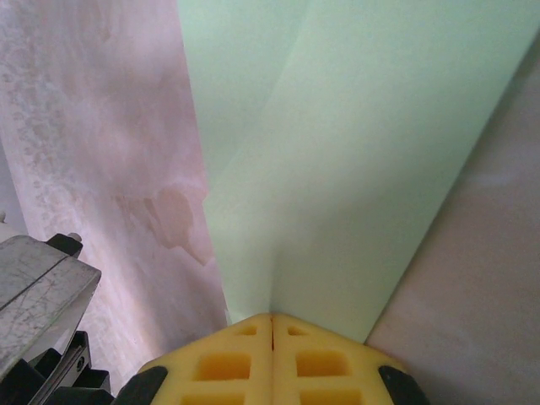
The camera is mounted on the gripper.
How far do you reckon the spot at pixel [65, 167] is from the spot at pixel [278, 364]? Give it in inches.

9.1 inches

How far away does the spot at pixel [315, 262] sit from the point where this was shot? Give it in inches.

3.0 inches

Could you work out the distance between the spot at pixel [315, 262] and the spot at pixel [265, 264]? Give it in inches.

0.7 inches

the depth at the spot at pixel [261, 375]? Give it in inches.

2.4 inches

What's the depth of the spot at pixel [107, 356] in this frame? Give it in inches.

11.7 inches

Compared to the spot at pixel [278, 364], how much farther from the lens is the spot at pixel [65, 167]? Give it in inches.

6.7 inches

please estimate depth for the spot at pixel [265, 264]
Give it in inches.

3.5 inches

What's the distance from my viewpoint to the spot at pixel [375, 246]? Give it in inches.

2.5 inches

